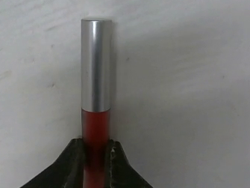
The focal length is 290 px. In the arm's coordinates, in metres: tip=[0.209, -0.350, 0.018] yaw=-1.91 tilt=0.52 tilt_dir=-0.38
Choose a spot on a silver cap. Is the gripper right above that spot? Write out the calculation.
Silver cap: at (96, 64)
Where the gripper would land: (96, 147)
Offset right in the picture ≈ 0.001 m
Offset up in the picture ≈ 0.043 m
Picture right, in the arm's axes = (cos(yaw), sin(yaw)) = (cos(-1.91), sin(-1.91)) = (-0.333, -0.943)
Picture up, in the arm's axes = (-sin(yaw), cos(yaw)) = (0.943, -0.333)
Move = offset right · picture right + offset up · picture up = 0.001 · (-0.333, -0.943) + 0.043 · (0.943, -0.333) = (0.040, -0.015) m
Goal = tip + move = (0.209, -0.350) + (0.040, -0.015) = (0.249, -0.365) m
Distance to move = √(0.040² + (-0.015)²) = 0.043 m
Lined up (within 0.02 m)? 0.043 ≥ 0.02, so no
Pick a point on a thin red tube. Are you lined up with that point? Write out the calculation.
Thin red tube: at (96, 128)
Where the gripper would land: (96, 147)
Offset right in the picture ≈ 0.000 m
Offset up in the picture ≈ 0.013 m
Picture right, in the arm's axes = (cos(yaw), sin(yaw)) = (cos(-1.91), sin(-1.91)) = (-0.333, -0.943)
Picture up, in the arm's axes = (-sin(yaw), cos(yaw)) = (0.943, -0.333)
Move = offset right · picture right + offset up · picture up = 0.000 · (-0.333, -0.943) + 0.013 · (0.943, -0.333) = (0.012, -0.004) m
Goal = tip + move = (0.209, -0.350) + (0.012, -0.004) = (0.221, -0.354) m
Distance to move = √(0.012² + (-0.004)²) = 0.013 m
Lined up (within 0.02 m)? 0.013 < 0.02, so yes
